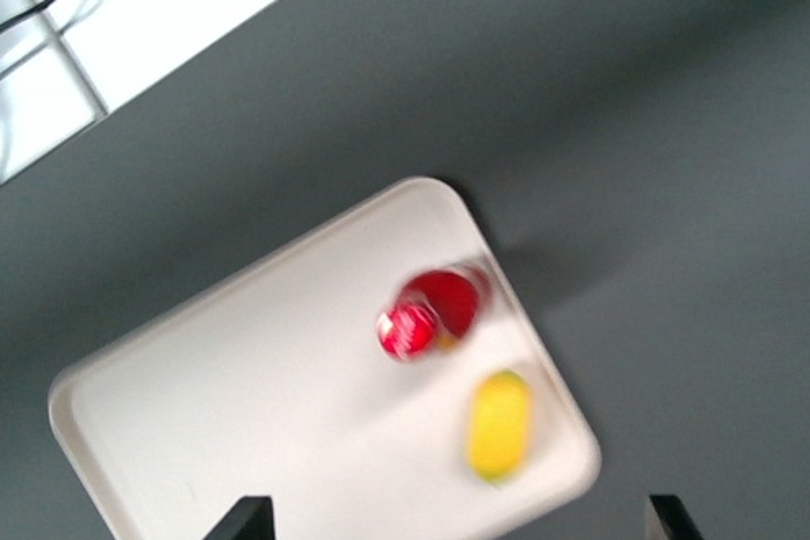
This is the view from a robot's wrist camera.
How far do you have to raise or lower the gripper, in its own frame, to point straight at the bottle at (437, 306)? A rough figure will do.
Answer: For the arm to point straight at the bottle at (437, 306), its up/down shift in the gripper frame is 0.02 m up.
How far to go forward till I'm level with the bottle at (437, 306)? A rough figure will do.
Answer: The approach depth from the fingertips to the bottle at (437, 306) is about 0.19 m.
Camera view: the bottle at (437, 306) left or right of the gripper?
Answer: With the gripper as reference, the bottle at (437, 306) sits to the left.
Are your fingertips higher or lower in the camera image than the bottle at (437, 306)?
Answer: The fingertips are lower in the camera image.
